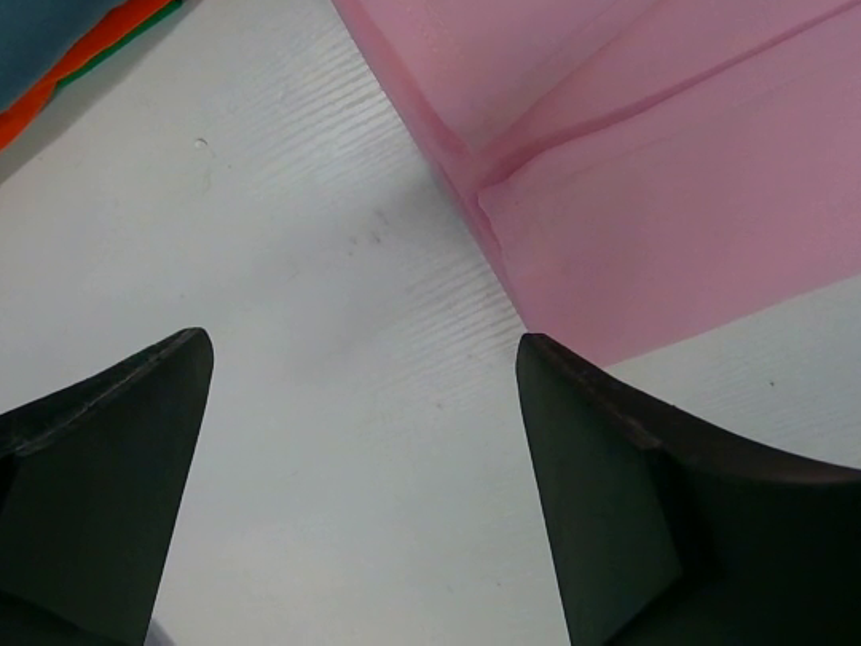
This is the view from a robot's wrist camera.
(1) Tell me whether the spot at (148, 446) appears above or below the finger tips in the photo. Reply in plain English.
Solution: The spot at (148, 446) appears below the finger tips in the photo.
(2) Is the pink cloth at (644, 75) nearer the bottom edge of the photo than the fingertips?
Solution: No.
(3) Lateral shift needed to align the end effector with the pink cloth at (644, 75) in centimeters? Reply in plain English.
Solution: It's 10 cm to the right.
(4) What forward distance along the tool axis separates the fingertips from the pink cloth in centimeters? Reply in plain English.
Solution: Approx. 11 cm.
